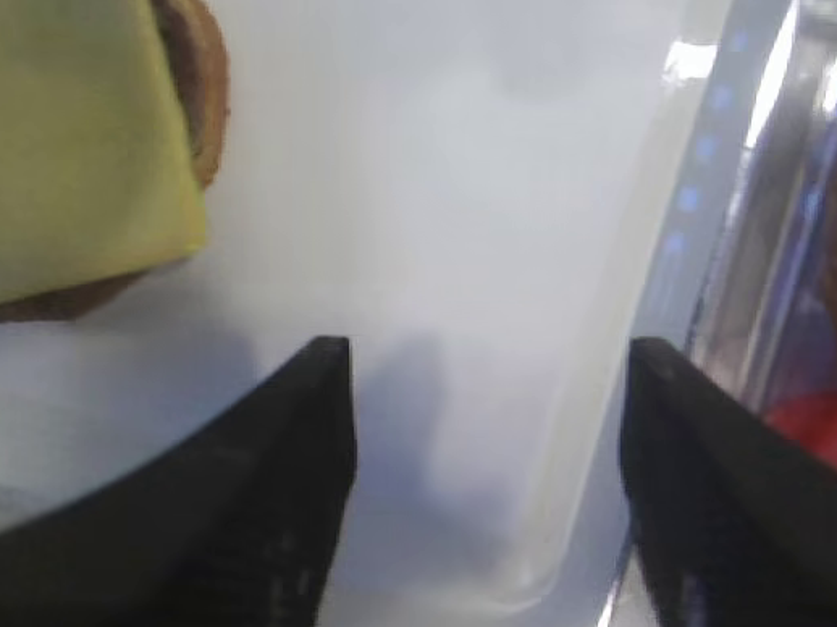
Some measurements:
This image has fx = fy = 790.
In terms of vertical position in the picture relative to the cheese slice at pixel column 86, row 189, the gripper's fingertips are further down.
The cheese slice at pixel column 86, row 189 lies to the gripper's left.
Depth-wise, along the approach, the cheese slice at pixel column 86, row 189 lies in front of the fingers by 2.3 in.
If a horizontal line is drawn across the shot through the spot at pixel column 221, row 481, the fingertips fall above it.
